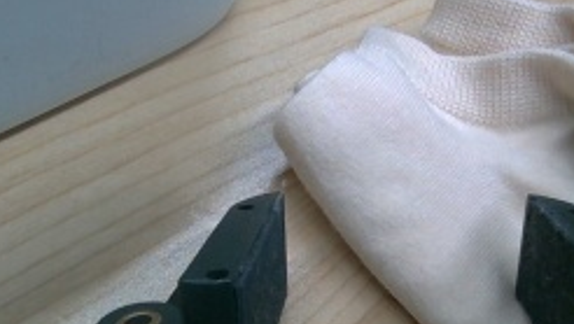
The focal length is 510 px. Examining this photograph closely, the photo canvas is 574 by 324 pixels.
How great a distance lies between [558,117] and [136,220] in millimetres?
98

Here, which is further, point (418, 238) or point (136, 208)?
point (136, 208)

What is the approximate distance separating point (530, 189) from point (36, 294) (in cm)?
10.2

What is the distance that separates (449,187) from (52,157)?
0.09 meters

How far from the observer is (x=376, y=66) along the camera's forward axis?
0.337 feet

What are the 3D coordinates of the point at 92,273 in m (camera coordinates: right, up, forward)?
(-0.039, -0.023, 0.108)

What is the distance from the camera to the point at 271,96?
141 millimetres

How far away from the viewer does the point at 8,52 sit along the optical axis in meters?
0.10

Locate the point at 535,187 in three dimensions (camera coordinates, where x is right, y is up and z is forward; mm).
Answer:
(53, -5, 102)

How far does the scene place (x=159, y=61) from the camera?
14.1 centimetres

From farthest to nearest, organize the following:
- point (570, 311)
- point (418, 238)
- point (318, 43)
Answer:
point (318, 43) → point (418, 238) → point (570, 311)

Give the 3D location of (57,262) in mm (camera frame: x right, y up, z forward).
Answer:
(-46, -21, 109)

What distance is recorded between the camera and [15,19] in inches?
3.92

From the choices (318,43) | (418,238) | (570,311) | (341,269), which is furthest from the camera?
(318,43)

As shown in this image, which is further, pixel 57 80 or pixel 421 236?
pixel 57 80

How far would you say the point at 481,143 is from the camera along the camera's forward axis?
4.27 inches

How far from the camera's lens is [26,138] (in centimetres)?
12.3

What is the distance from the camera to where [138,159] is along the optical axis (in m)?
0.12

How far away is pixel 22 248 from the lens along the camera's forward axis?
109mm

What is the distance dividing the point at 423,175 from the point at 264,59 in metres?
0.07

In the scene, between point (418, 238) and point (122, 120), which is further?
point (122, 120)

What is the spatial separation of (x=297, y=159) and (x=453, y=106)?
0.131ft

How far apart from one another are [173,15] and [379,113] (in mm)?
58
